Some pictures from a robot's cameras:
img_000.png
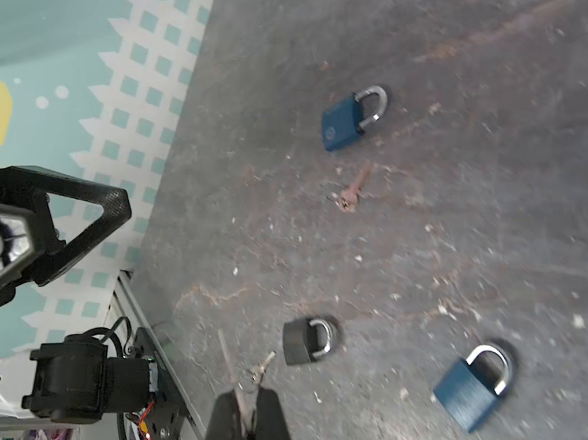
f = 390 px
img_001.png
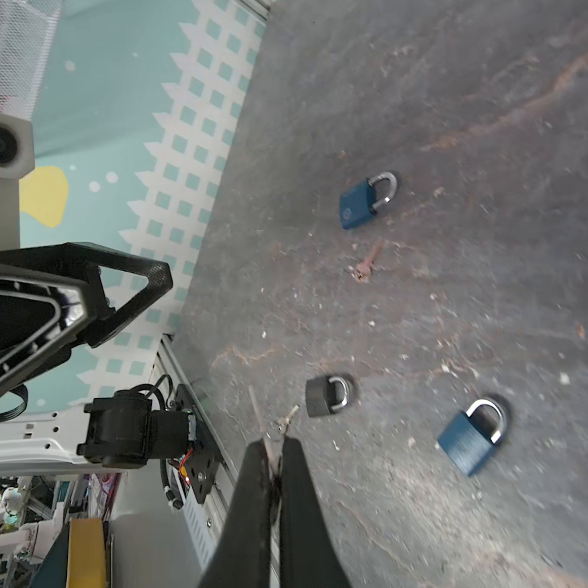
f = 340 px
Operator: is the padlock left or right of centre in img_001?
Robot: right
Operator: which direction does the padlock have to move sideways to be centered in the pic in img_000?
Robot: left
